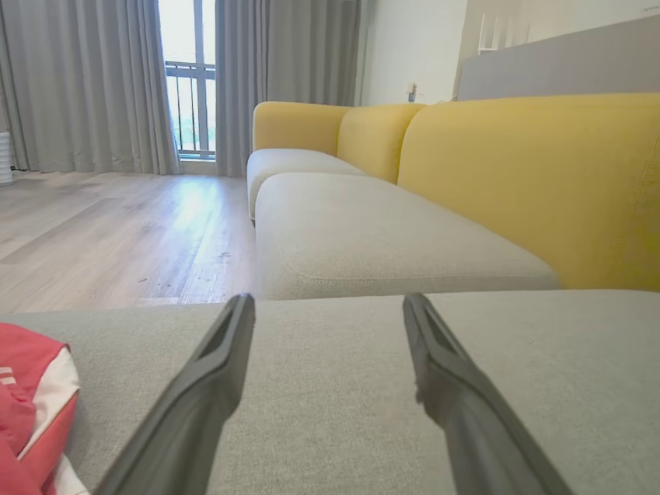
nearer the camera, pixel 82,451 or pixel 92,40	Pixel 82,451.
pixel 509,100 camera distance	112 cm.
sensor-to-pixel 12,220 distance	190 cm.
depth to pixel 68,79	314 cm.
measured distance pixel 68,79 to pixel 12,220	183 cm.
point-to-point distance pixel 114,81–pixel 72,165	82 cm.
